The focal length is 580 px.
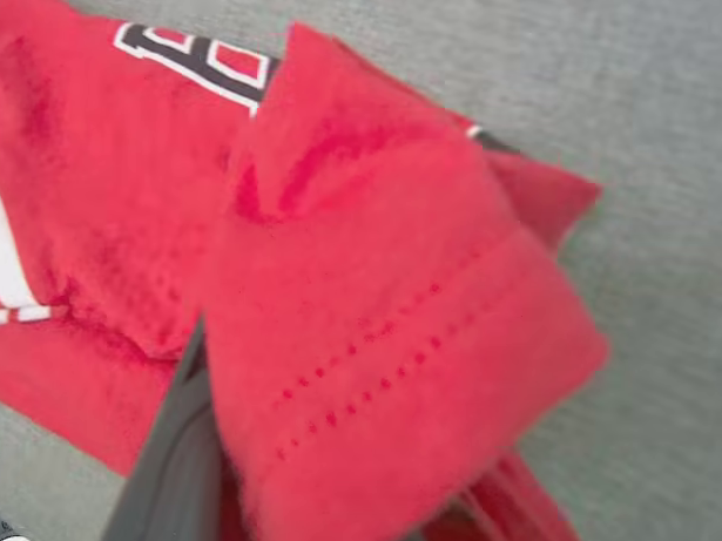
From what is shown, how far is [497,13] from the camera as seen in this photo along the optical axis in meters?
0.171

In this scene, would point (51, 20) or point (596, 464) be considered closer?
point (596, 464)

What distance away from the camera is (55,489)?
0.204 metres

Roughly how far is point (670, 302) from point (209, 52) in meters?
0.151

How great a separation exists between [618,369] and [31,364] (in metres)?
0.189

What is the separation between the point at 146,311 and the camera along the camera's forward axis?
18.1 centimetres

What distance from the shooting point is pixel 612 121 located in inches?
6.41

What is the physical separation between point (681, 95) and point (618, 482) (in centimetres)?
10.0

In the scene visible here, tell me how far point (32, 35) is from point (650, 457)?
239 mm

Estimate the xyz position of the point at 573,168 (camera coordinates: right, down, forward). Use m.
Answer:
(0.055, -0.027, 0.164)

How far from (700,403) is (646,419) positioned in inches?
0.50

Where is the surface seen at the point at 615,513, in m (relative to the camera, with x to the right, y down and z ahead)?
(0.063, 0.061, 0.157)

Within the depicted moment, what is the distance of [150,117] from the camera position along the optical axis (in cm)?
18.4

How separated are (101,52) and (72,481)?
6.30 inches

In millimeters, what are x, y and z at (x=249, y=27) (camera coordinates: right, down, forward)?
(-37, -81, 187)

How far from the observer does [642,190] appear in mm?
160

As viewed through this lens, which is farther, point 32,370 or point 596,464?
point 32,370

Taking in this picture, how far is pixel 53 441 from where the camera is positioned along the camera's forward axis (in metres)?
0.205

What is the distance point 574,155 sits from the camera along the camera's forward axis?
164mm

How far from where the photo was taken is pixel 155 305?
0.594 ft

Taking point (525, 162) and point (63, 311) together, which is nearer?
point (525, 162)
